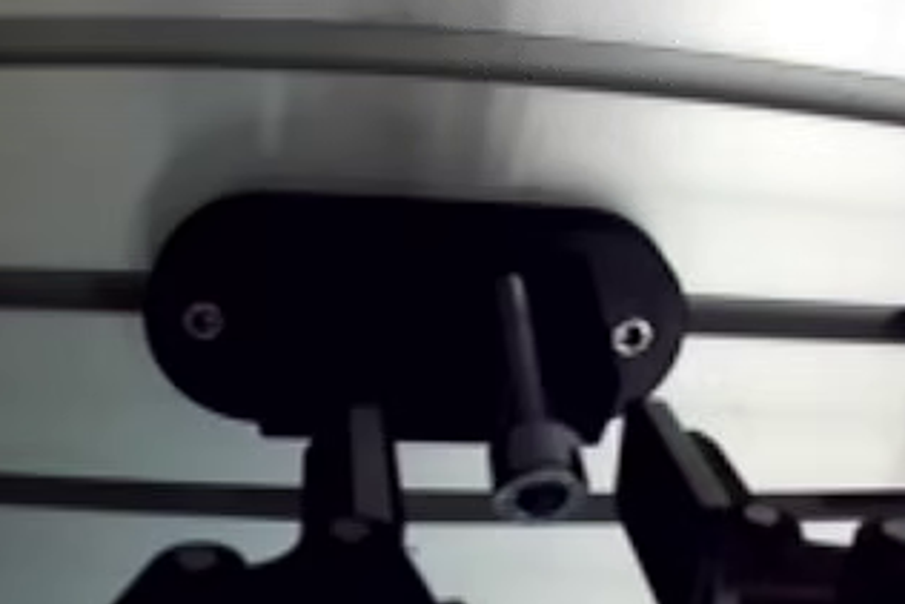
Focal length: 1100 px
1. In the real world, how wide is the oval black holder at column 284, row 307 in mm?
45
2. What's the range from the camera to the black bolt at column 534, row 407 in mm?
176
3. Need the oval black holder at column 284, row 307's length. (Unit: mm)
105
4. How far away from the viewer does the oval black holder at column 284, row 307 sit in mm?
201
